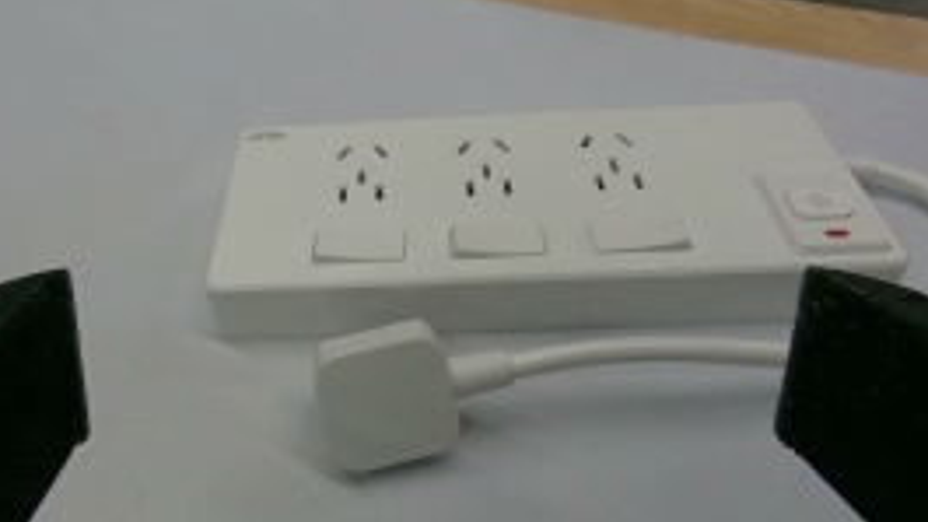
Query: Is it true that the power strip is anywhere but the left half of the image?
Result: yes
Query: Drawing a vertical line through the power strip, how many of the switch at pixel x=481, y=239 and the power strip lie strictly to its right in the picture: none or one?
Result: none
